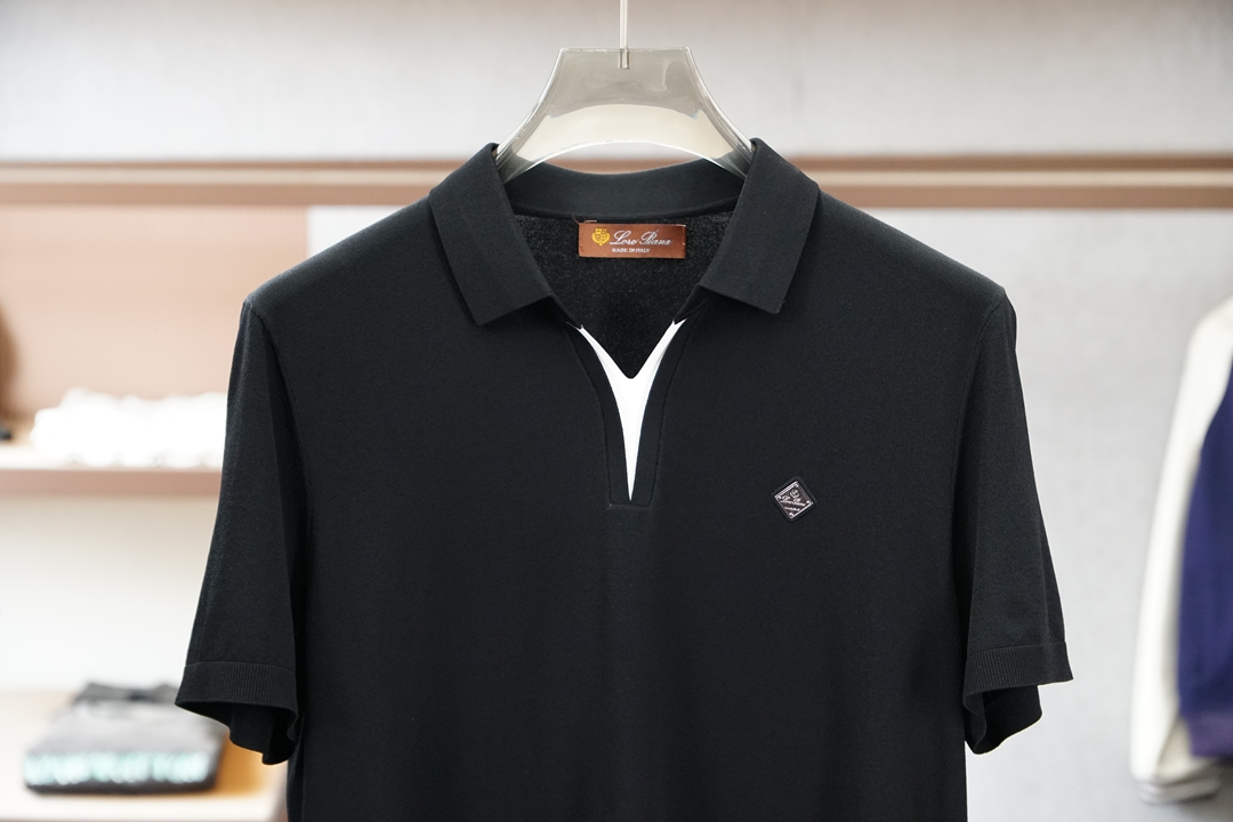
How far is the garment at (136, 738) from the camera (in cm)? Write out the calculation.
Endpoints: (29, 749), (221, 749)
Actual size ≈ 27.3 cm
Apparent size = 221 − 29 = 192 px
Focal length ≈ 2880 px
Distance = focal length × actual size ÷ apparent size = 2880 × 27.3 ÷ 192 = 409.5 cm
